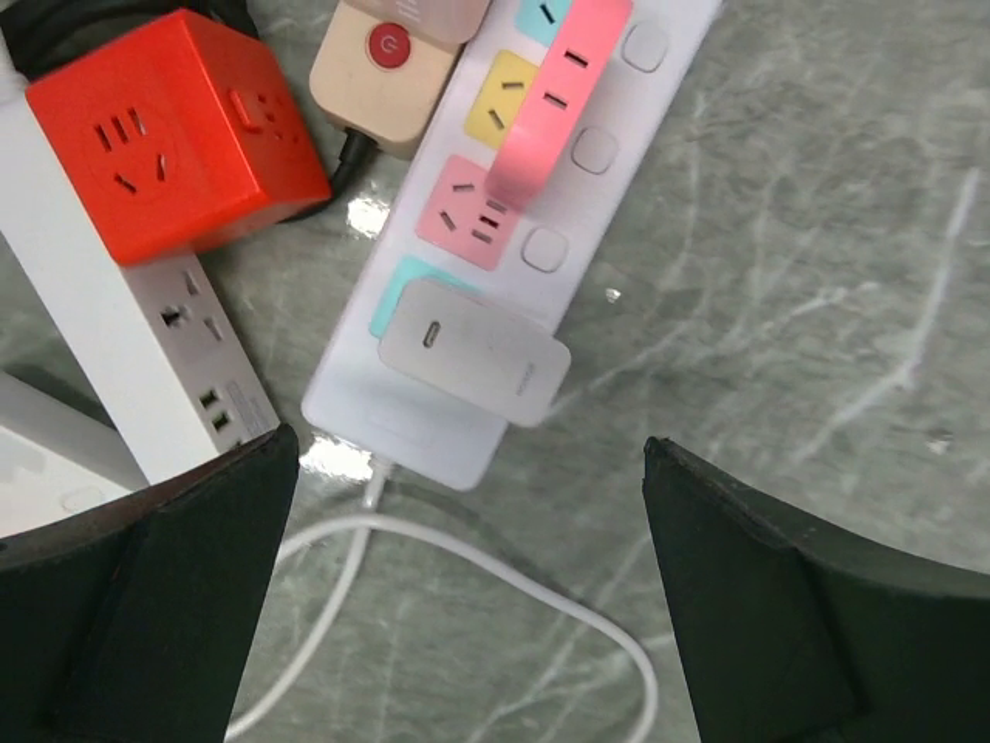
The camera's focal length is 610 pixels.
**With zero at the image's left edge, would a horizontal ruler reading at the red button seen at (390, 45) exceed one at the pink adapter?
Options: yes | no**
no

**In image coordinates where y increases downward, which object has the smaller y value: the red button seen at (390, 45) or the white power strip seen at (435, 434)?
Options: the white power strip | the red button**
the red button

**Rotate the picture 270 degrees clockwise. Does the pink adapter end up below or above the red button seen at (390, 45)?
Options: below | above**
above

